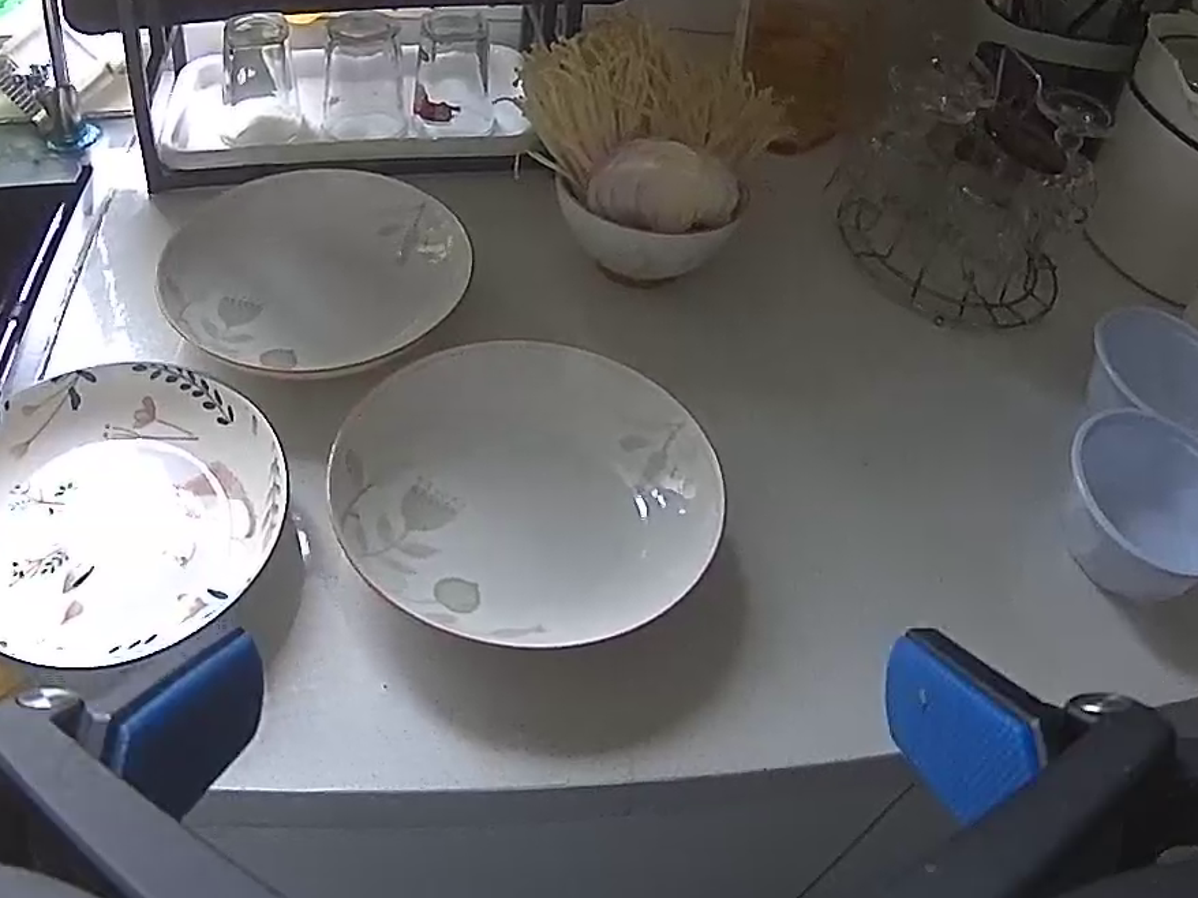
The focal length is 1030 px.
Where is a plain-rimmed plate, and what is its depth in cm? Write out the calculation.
Pixel: (526, 489)
Endpoints: (326, 494), (726, 494)
Apparent size = 726 - 326 = 400 px
True size: about 18.7 cm
Depth = focal length * true size / apparent size = 1030 * 18.7 / 400 = 48.2 cm
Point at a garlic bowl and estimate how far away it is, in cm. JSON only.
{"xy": [655, 216], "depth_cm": 57.4}
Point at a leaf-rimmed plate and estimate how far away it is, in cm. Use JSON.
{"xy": [105, 513], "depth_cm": 47.0}
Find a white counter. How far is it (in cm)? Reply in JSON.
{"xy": [826, 421], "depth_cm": 57.6}
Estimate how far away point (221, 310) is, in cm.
57.4
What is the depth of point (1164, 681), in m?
0.468
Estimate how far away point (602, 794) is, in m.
0.413
